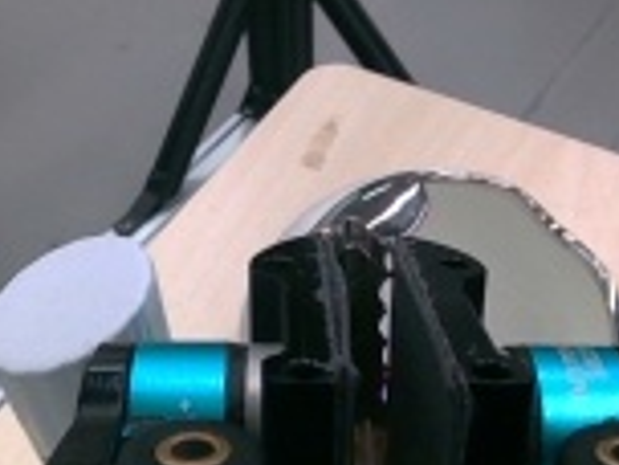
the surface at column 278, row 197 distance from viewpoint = 19.3 in
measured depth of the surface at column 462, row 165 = 19.9 in
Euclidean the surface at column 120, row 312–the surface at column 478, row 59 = 61.2 in
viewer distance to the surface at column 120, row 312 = 3.5 in
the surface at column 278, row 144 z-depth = 20.5 in
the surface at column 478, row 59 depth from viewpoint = 62.2 in
